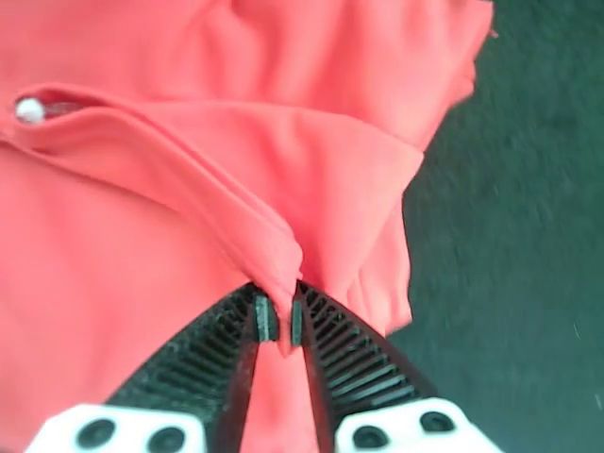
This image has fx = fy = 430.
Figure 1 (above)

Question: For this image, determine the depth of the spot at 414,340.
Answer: The scene depth at the spot at 414,340 is 206 mm.

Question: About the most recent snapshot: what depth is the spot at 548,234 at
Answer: The scene depth at the spot at 548,234 is 193 mm.

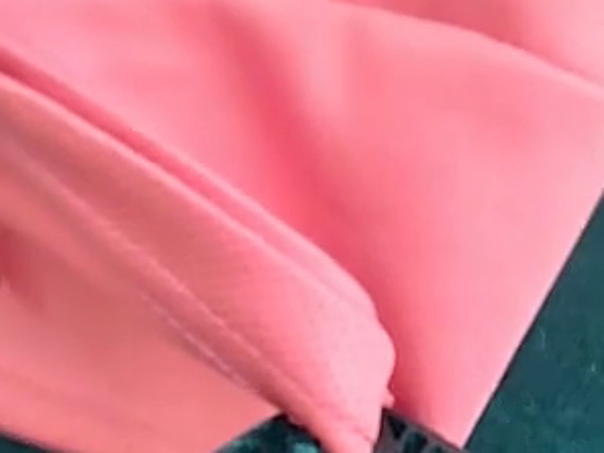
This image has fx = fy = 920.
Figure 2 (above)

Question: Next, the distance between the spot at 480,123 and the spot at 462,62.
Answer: The distance separating the spot at 480,123 and the spot at 462,62 is roughly 11 mm.

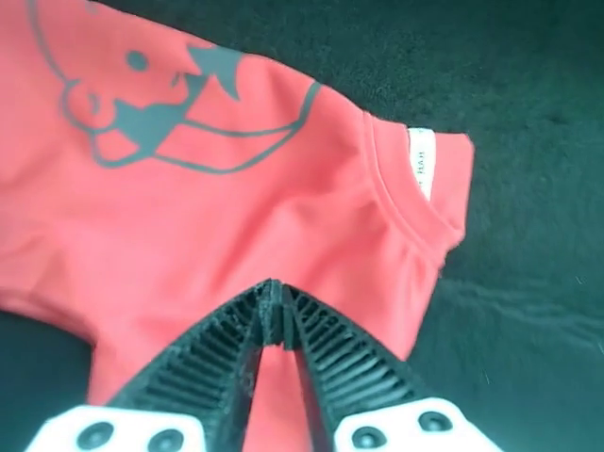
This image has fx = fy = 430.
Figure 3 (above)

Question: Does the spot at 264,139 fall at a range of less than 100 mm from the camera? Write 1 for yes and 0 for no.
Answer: 0

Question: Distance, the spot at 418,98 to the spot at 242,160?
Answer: The spot at 418,98 and the spot at 242,160 sit about 105 mm from each other.

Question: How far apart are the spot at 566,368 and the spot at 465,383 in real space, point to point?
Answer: In the real scene, the spot at 566,368 and the spot at 465,383 are separated by 60 mm, point to point.

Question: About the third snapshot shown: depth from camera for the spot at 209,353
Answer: The spot at 209,353 is at a depth of 95 mm.

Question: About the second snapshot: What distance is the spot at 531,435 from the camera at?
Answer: Relative to the camera, the spot at 531,435 sits at a depth of 199 mm.

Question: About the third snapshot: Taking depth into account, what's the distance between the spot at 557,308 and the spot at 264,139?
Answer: The 3D distance between the spot at 557,308 and the spot at 264,139 comes to 190 mm.

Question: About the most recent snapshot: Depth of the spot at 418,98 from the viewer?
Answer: Measured from the camera, the spot at 418,98 is 242 mm away.

